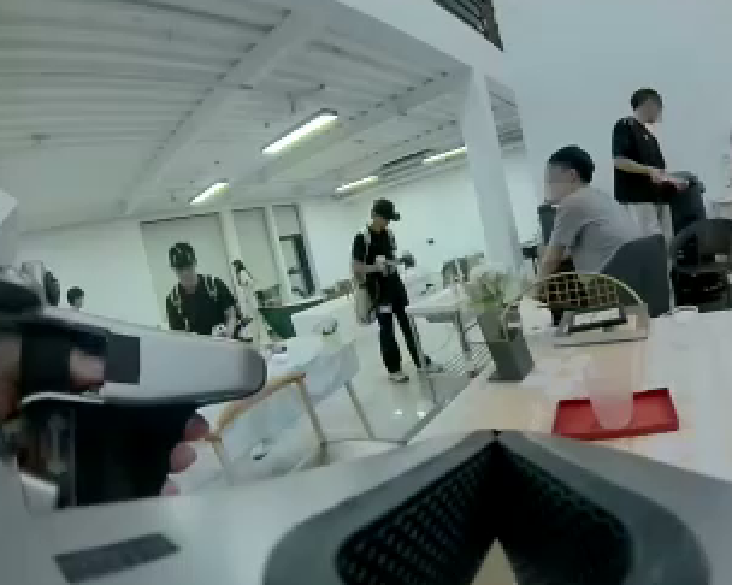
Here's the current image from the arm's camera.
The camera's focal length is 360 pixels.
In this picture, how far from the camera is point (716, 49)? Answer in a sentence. In camera coordinates, point (716, 49) has a depth of 1746 mm.
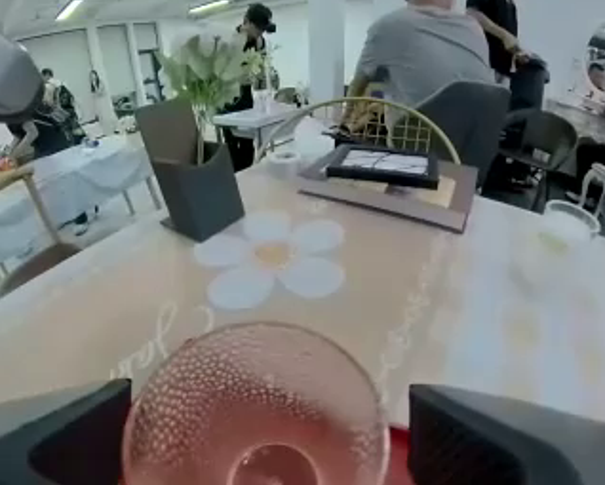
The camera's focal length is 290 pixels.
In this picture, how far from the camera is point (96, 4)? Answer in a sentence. In camera coordinates, point (96, 4) has a depth of 2932 mm.
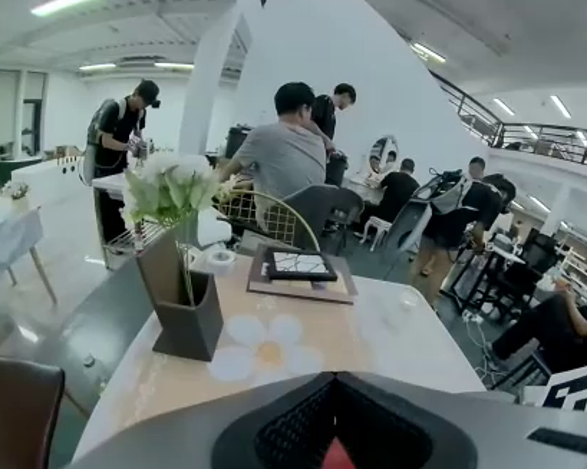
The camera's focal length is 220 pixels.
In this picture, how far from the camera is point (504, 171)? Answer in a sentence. In camera coordinates, point (504, 171) has a depth of 3408 mm.
